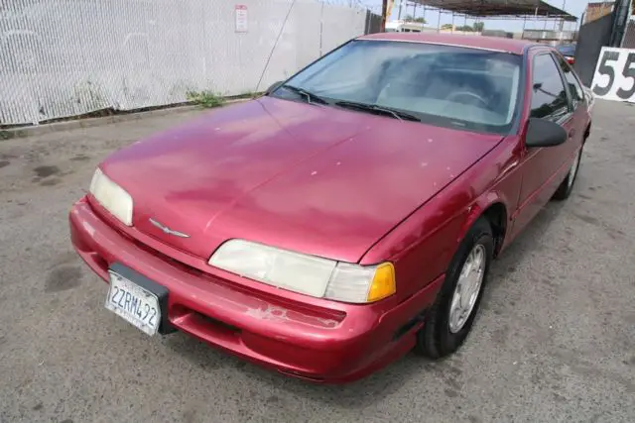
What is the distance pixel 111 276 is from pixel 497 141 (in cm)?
189

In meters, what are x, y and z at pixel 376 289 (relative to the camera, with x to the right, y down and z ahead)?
(0.20, 0.26, 1.62)

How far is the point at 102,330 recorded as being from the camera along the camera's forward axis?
2385mm

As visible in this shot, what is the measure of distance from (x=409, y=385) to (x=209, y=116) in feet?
6.02

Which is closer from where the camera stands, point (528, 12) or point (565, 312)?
point (565, 312)

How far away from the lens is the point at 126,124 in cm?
679

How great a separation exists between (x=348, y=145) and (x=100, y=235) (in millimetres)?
1186

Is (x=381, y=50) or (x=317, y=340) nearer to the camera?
(x=317, y=340)

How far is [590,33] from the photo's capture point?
1446 centimetres

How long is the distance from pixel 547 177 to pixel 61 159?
15.0 feet

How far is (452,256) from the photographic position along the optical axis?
6.58 ft

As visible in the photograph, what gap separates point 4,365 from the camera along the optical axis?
2.13 metres

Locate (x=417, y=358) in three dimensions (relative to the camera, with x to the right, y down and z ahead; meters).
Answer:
(0.47, 0.70, 2.30)

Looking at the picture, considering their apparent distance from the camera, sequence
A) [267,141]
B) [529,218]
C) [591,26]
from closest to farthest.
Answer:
1. [267,141]
2. [529,218]
3. [591,26]

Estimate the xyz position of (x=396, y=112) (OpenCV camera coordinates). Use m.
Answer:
(0.44, -0.56, 2.72)

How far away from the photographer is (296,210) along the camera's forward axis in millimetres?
1789

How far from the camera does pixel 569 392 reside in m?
2.14

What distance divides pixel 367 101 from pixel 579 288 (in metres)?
1.78

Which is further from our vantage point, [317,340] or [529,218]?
[529,218]

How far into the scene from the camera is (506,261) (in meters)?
3.36

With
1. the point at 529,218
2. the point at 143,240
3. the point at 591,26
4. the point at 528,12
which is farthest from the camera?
the point at 528,12

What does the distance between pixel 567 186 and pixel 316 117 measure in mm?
2956

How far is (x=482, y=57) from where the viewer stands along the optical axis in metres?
2.94
